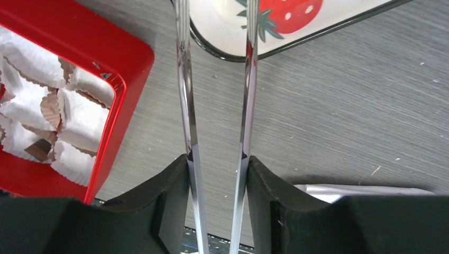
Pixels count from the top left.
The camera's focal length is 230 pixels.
Input: If the camera pans left, does the white strawberry-printed tray near (295, 20) leave the frame later or earlier than whatever is at the centre right now?
Output: earlier
Input: If the camera pans left, will the white strawberry-printed tray near (295, 20) drift toward the middle of the frame?
Output: no
